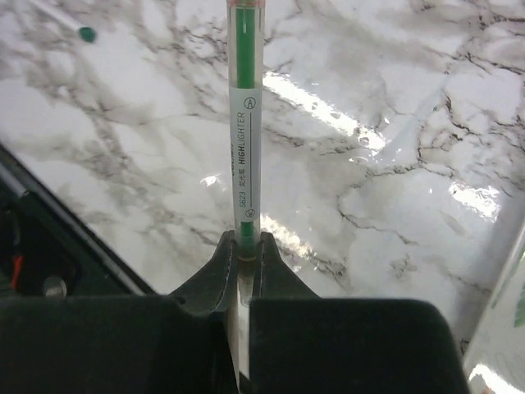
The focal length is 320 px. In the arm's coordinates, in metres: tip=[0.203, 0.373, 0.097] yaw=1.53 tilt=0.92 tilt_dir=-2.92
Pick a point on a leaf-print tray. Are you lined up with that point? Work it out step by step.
Leaf-print tray: pixel (495, 357)
Going straight down, the gripper lands at: (297, 226)
Error right in the picture ≈ 0.120 m
Error up in the picture ≈ -0.076 m
Picture right, in the arm's axes = (cos(yaw), sin(yaw)) = (cos(1.53), sin(1.53)) = (0.041, 0.999)
Picture up, in the arm's axes = (-sin(yaw), cos(yaw)) = (-0.999, 0.041)
Move = error right × picture right + error up × picture up = 0.120 × (0.041, 0.999) + (-0.076) × (-0.999, 0.041) = (0.081, 0.117) m
Goal = tip + move = (0.203, 0.373) + (0.081, 0.117) = (0.284, 0.490) m
Length of the move = √(0.081² + 0.117²) = 0.142 m
Lined up (within 0.02 m)? 0.142 ≥ 0.02, so no
